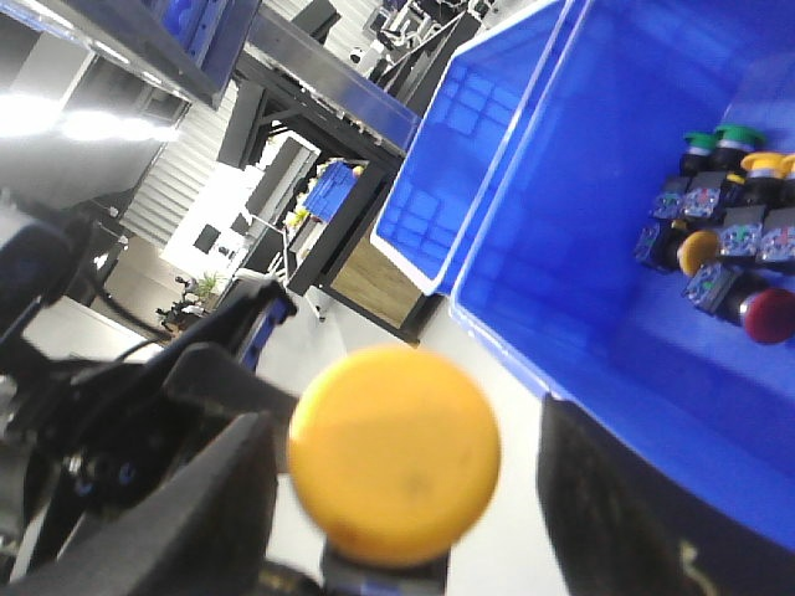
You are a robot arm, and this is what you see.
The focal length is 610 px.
(1) Find the offset of the yellow button at <395, 440> from the fingertip point, expressed in the gripper frame. (Unit: mm) Digits only. Positive means right and up and forward.
Solution: [-2, 8, -8]
